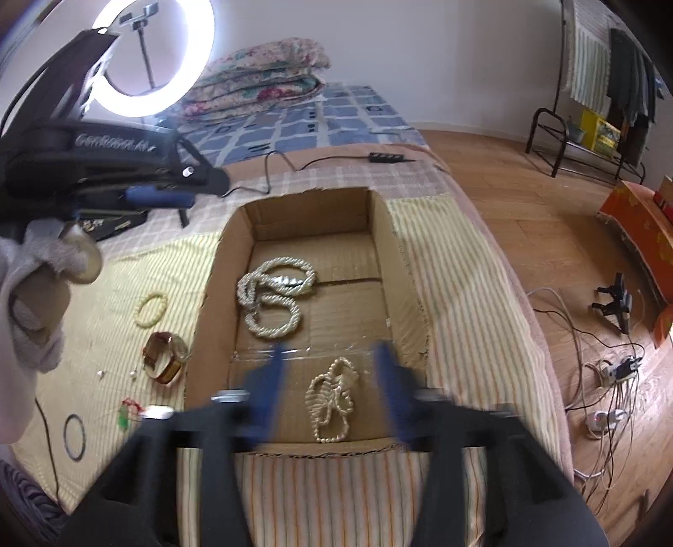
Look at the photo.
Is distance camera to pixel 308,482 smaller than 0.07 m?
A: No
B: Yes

A

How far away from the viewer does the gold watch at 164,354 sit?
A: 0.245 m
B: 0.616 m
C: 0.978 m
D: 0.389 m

A

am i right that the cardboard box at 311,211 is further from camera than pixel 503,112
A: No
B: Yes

A

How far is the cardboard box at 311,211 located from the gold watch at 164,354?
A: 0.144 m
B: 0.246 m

B

